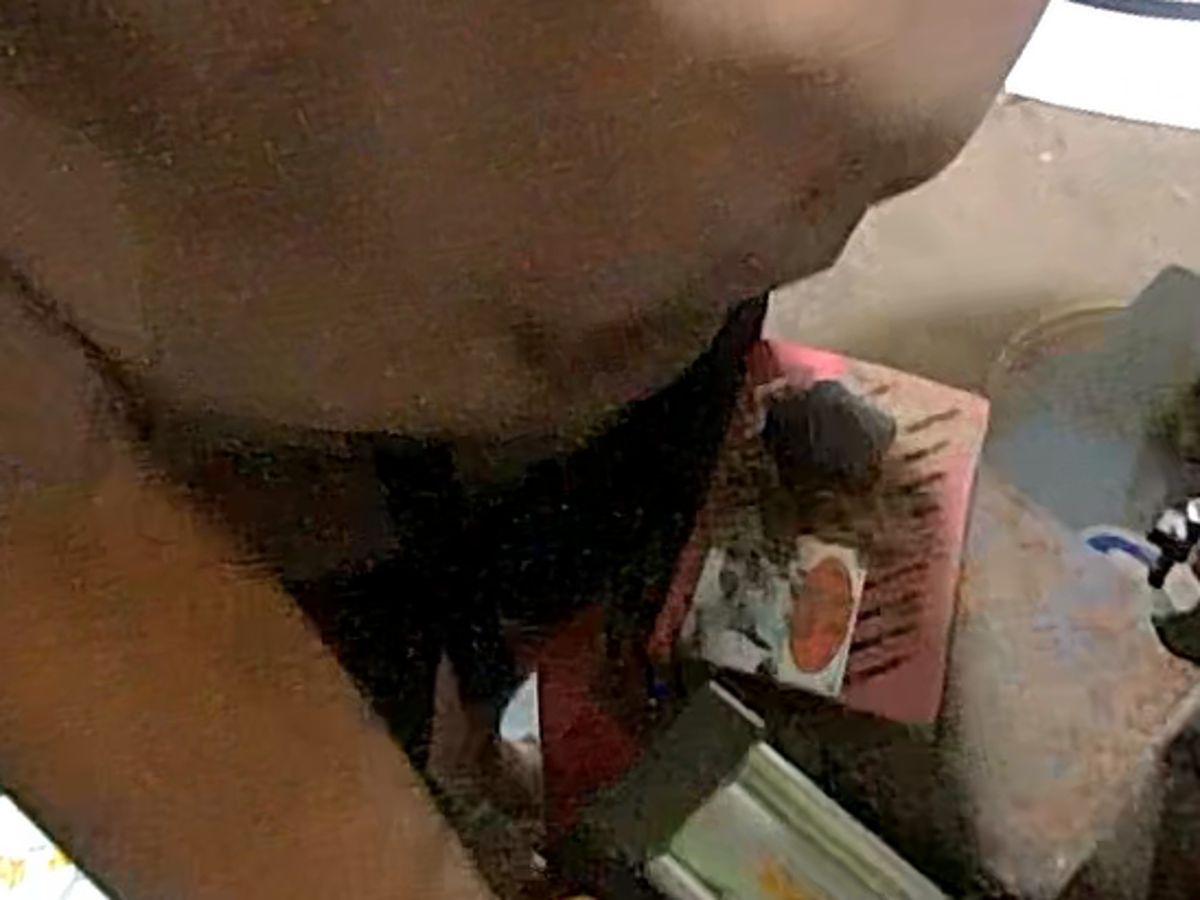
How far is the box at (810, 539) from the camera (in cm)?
63.2
